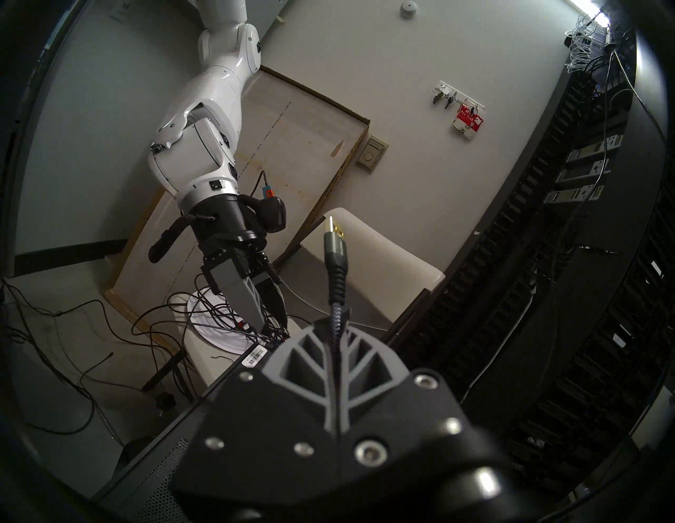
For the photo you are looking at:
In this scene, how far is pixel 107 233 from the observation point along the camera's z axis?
1.174m

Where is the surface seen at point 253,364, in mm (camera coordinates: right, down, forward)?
(-104, 141, 321)

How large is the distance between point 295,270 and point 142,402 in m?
0.781

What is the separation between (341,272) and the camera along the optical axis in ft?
0.389

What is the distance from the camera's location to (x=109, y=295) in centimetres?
102.2

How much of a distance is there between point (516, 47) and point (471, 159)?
57.1 cm

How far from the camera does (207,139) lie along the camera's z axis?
12.09 inches

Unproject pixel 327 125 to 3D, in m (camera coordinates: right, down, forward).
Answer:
(-0.028, -0.525, 1.003)

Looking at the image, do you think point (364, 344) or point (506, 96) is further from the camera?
point (506, 96)

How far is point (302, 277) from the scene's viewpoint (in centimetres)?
118.6

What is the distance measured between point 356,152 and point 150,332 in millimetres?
1140

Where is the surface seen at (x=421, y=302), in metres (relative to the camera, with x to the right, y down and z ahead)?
(0.247, 0.131, 0.710)

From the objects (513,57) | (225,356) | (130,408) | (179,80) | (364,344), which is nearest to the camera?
(364,344)

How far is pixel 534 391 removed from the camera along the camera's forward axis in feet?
1.066

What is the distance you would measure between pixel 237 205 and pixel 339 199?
33.39 inches

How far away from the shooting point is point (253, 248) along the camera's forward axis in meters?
0.315

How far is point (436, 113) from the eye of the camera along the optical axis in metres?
0.997

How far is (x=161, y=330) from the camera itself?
1012mm

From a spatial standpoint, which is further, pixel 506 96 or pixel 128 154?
pixel 128 154

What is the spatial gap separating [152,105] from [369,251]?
1.134 meters

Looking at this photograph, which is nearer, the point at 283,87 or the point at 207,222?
the point at 207,222

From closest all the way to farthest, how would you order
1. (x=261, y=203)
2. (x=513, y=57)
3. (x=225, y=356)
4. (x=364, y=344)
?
(x=364, y=344) < (x=261, y=203) < (x=225, y=356) < (x=513, y=57)

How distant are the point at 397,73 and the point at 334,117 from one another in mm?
338
